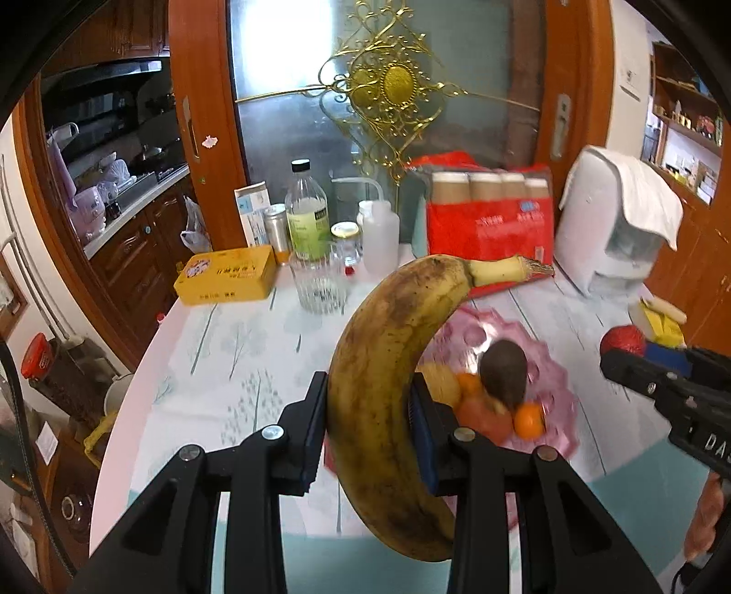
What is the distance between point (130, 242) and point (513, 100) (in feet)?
4.954

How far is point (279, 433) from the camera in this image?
77 mm

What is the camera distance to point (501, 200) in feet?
1.226

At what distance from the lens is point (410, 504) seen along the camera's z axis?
0.276ft

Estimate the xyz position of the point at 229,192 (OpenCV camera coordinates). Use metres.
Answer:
(-0.277, -0.241, 0.495)

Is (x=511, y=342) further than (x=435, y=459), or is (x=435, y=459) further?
(x=511, y=342)

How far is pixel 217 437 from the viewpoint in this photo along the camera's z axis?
0.283 m

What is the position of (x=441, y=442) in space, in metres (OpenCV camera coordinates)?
(0.023, 0.040, 0.075)

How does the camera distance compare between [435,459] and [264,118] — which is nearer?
[435,459]

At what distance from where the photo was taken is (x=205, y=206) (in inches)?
20.70

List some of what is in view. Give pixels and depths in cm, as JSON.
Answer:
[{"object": "brown-spotted yellow banana", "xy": [384, 393], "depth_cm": 9.7}, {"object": "yellow box", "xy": [226, 279], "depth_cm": 43.0}, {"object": "dark avocado", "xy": [505, 373], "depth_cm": 26.6}, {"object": "counter", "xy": [219, 347], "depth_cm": 38.2}]

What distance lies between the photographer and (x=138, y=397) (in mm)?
310

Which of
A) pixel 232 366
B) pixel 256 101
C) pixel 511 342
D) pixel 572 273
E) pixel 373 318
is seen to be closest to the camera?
pixel 373 318

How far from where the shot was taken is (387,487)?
0.281 feet

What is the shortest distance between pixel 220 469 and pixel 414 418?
0.069 m

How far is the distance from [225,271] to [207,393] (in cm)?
21.7

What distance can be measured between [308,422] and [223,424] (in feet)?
0.919

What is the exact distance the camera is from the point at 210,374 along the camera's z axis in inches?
13.72
